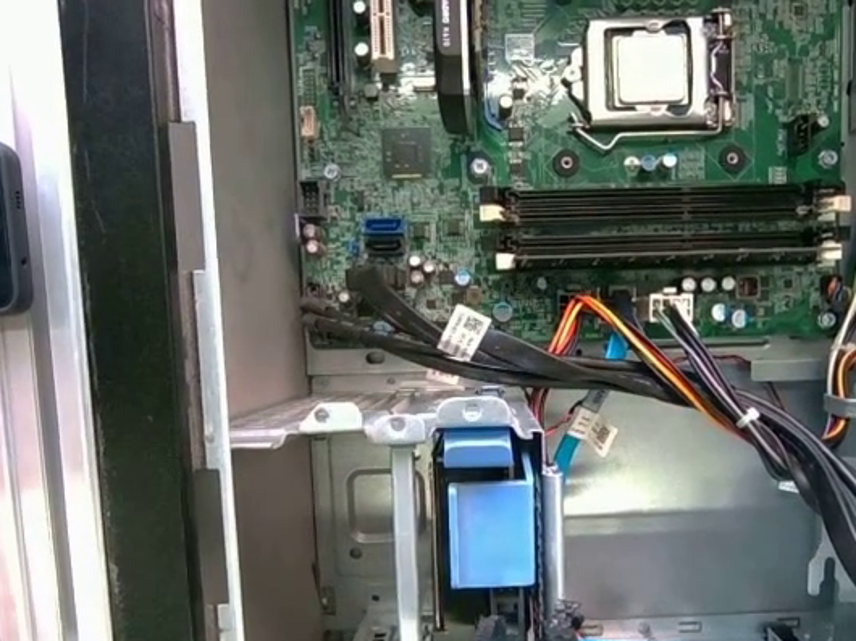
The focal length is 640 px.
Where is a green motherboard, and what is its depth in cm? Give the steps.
Location: (378, 154)
Edges: (297, 170), (839, 170)
Size in pixels = 839 - 297 = 542 px
Real size ≈ 24.3 cm
Depth = focal length · real size / size in pixels = 640 · 24.3 / 542 = 28.7 cm
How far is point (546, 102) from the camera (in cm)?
28.2
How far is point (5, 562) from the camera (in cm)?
31.7
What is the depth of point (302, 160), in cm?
28.3
